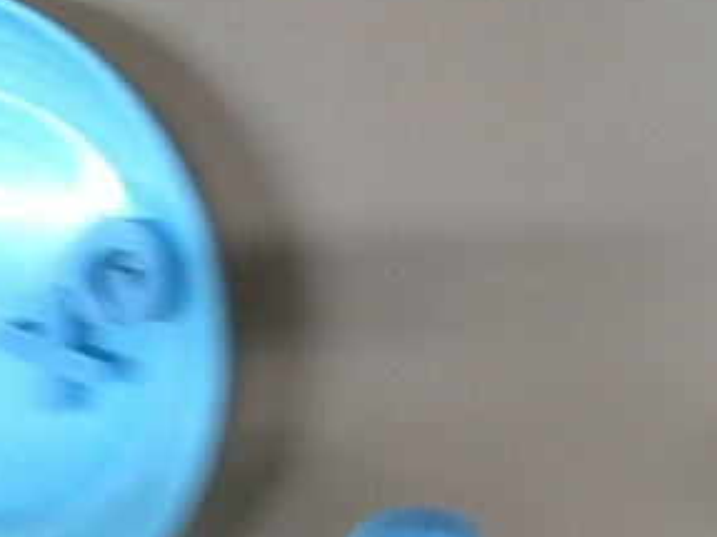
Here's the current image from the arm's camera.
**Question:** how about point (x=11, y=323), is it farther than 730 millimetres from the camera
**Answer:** No.

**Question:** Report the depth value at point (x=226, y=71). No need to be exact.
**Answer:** 28 centimetres.

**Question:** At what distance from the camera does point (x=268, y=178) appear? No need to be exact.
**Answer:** 28 centimetres.

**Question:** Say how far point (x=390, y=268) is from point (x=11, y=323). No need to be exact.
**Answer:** 11 centimetres.

